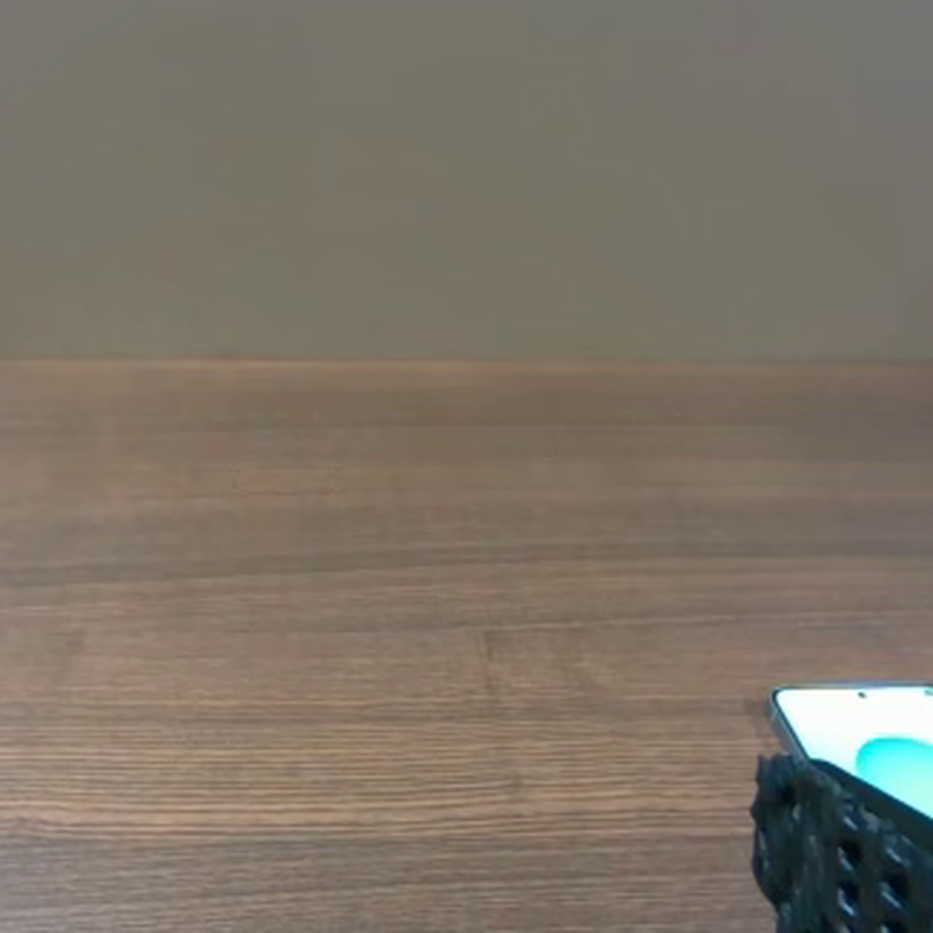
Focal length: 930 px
<question>Compute the distance from the fingertips to the phone at (897, 731). (Unit: cm) Just the number.</question>
<answer>31.3</answer>
